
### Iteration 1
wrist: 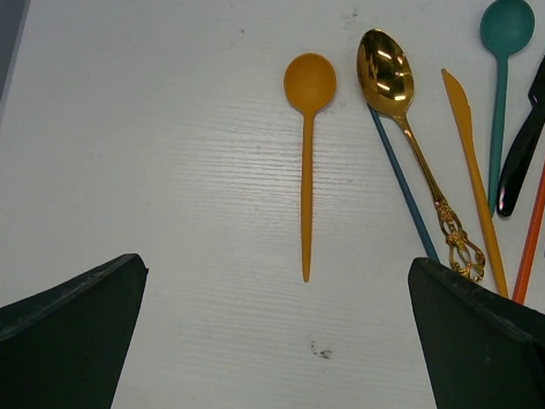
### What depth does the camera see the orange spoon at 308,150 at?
About 35.2 centimetres.

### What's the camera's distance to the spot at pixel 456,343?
About 10.5 centimetres.


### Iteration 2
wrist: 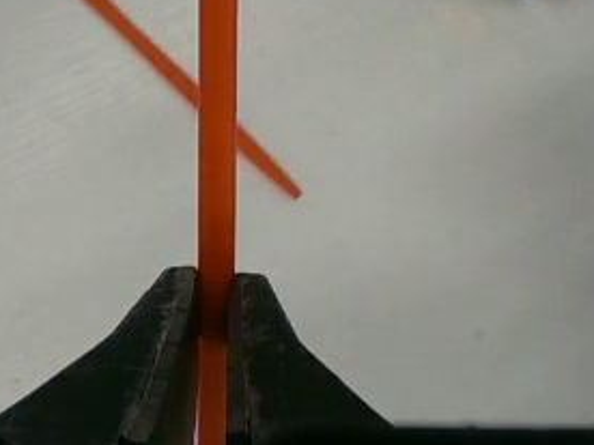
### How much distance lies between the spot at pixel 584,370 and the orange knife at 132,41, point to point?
About 30.2 centimetres.

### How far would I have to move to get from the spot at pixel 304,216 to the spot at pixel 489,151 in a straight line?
About 11.8 centimetres.


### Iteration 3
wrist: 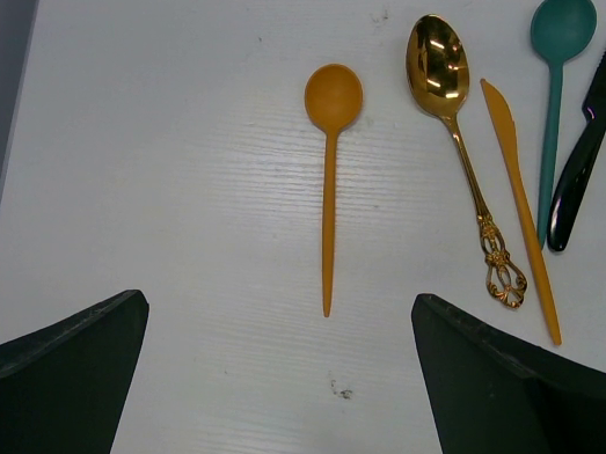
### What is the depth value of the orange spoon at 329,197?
About 32.1 centimetres.

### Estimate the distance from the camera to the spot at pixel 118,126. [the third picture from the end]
About 37.7 centimetres.

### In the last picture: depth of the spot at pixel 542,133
About 31.5 centimetres.

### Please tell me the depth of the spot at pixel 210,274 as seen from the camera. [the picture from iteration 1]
About 34.2 centimetres.

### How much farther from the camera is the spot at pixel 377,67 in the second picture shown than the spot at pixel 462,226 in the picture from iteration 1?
8.9 centimetres.

